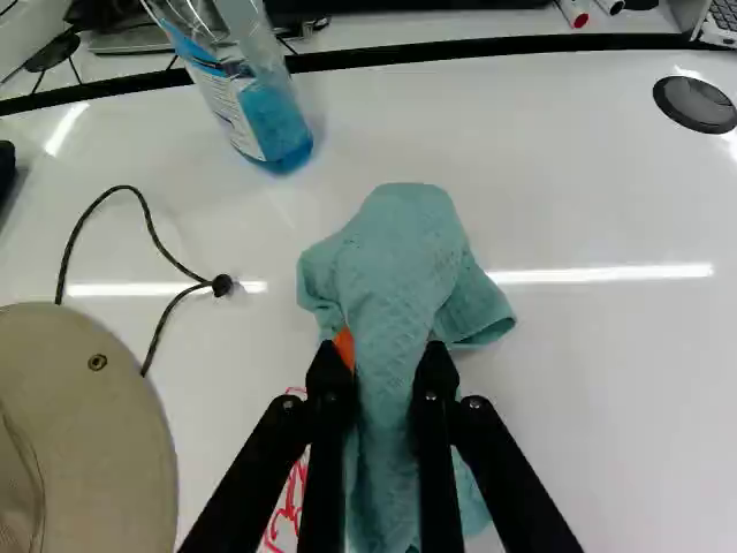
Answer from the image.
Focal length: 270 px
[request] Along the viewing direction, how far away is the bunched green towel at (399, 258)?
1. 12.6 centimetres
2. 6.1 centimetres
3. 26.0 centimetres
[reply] 1
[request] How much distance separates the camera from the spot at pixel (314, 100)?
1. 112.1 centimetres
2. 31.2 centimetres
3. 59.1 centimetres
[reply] 2
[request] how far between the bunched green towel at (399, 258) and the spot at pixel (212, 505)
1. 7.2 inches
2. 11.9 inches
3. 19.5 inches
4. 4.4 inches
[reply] 4
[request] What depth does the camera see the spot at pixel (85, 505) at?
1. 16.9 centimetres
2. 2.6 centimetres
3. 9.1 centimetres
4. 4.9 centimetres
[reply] 1
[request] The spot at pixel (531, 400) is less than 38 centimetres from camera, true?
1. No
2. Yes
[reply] 2
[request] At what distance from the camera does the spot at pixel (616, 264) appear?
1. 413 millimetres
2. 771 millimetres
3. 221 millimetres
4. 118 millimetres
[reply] 3
